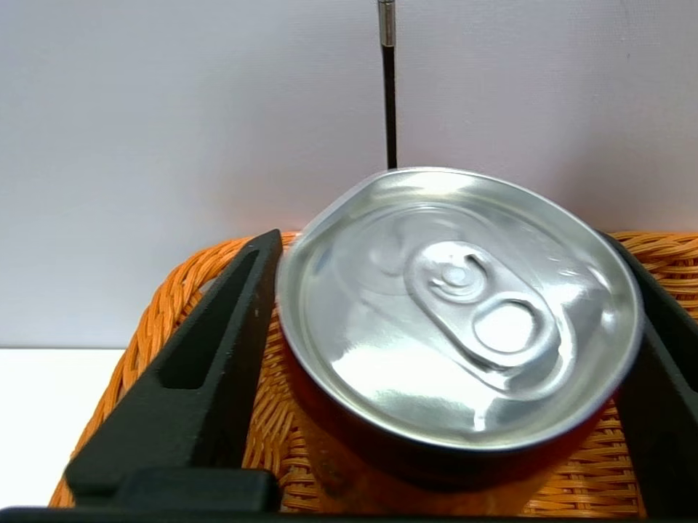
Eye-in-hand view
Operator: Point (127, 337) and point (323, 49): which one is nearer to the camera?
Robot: point (323, 49)
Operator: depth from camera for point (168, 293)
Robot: approximately 7.1 inches
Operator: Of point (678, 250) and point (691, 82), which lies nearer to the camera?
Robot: point (691, 82)
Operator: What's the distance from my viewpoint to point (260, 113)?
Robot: approximately 6.6 inches
